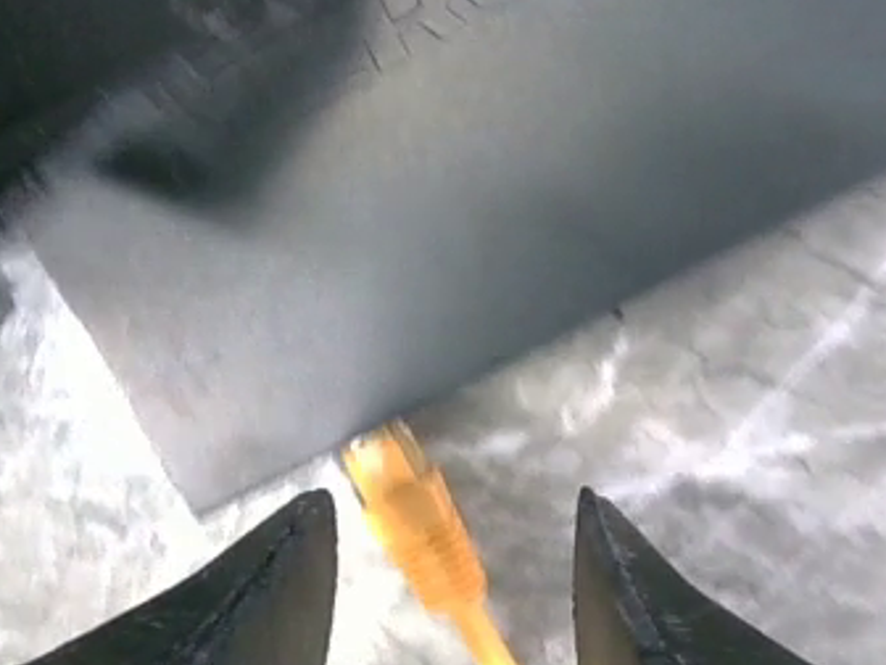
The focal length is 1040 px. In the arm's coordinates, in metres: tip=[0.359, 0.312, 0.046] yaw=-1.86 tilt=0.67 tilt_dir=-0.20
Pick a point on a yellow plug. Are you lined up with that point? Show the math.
Yellow plug: at (410, 510)
Going straight down, the gripper lands at: (471, 461)
Offset right in the picture ≈ -0.008 m
Offset up in the picture ≈ -0.004 m
Picture right, in the arm's axes = (cos(yaw), sin(yaw)) = (cos(-1.86), sin(-1.86)) = (-0.285, -0.958)
Picture up, in the arm's axes = (-sin(yaw), cos(yaw)) = (0.958, -0.285)
Move = offset right · picture right + offset up · picture up = -0.008 · (-0.285, -0.958) + (-0.004) · (0.958, -0.285) = (-0.002, 0.009) m
Goal = tip + move = (0.359, 0.312) + (-0.002, 0.009) = (0.357, 0.321) m
Length of the move = √((-0.002)² + 0.009²) = 0.009 m
Lined up (within 0.02 m)? 0.009 < 0.02, so yes
